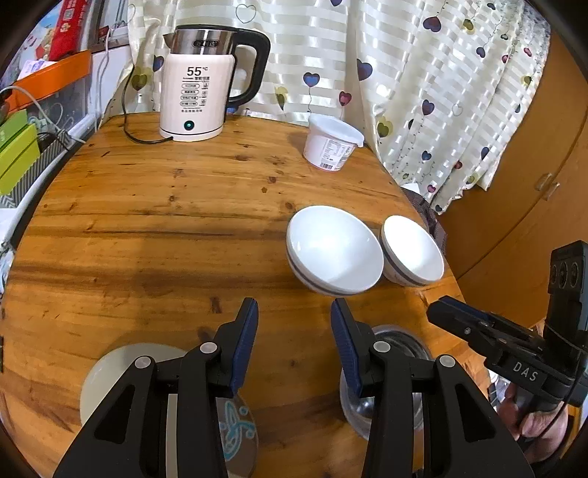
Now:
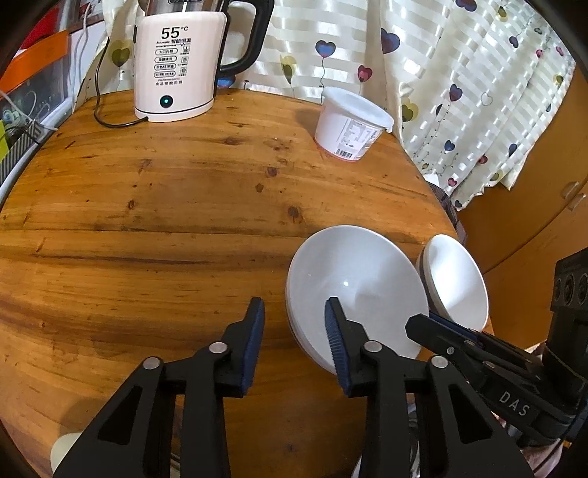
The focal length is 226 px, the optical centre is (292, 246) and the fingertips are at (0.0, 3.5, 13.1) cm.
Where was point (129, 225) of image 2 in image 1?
[172, 211]
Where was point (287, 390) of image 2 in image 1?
[289, 317]
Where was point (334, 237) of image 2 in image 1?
[315, 214]
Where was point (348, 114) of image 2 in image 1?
[327, 135]
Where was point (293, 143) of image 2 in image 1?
[287, 159]
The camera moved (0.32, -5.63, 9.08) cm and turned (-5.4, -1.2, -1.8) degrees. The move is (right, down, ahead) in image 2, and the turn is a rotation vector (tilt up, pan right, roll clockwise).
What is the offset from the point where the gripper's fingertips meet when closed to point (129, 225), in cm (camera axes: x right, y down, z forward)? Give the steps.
In image 1: (172, 211)
Lens distortion: too large to triangulate
Estimated depth: about 17.4 cm
Right of the camera: about -15.4 cm
Down from the camera: about -2.0 cm
From the fingertips = (right, down, depth) - fingertips = (-15.4, -2.0, 17.4) - (0.0, 3.5, 13.1) = (-15.4, -5.5, 4.3) cm
Would the fingertips close on that exact spot? no
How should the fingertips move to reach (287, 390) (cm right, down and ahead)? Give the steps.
In image 1: (289, 317)
Lens distortion: too large to triangulate
Estimated depth: about 14.7 cm
Right of the camera: about -0.4 cm
Down from the camera: about 10.9 cm
From the fingertips = (right, down, depth) - fingertips = (-0.4, 10.9, 14.7) - (0.0, 3.5, 13.1) = (-0.4, 7.4, 1.6) cm
Would the fingertips close on that exact spot? no
